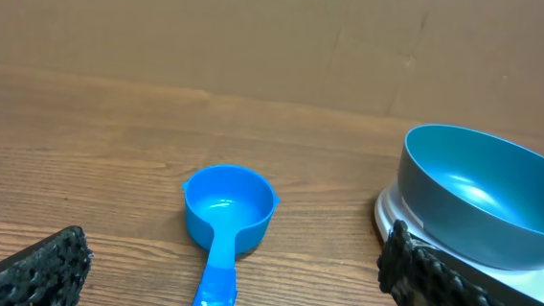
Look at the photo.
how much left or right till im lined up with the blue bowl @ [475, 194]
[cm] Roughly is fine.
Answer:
27 cm to the right
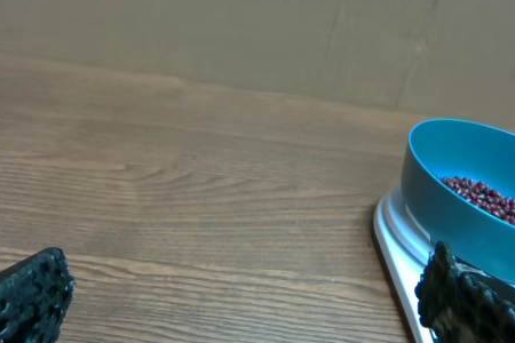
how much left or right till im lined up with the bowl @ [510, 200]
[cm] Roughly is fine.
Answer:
25 cm to the right
